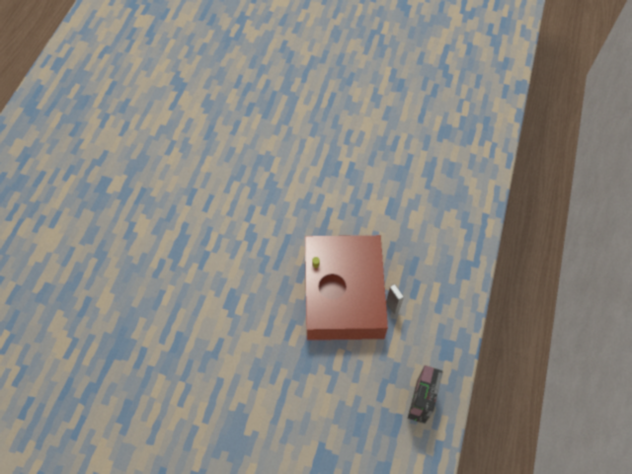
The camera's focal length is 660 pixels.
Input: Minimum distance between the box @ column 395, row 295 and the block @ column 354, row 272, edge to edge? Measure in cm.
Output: 0.5
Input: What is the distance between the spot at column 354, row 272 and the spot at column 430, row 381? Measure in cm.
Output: 17.4
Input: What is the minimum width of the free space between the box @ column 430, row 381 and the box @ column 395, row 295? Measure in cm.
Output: 9.1
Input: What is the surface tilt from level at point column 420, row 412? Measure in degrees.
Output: 89
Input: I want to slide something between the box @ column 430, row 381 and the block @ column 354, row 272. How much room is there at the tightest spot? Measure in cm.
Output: 6.6
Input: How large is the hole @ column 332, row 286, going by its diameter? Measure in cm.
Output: 3.6
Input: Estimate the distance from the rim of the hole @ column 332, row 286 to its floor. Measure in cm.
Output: 1.6
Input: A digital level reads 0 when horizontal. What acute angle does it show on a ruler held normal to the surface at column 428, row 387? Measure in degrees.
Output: 90
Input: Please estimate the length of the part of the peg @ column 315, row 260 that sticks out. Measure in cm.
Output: 1.4
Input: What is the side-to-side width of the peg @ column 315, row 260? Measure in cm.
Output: 1.0
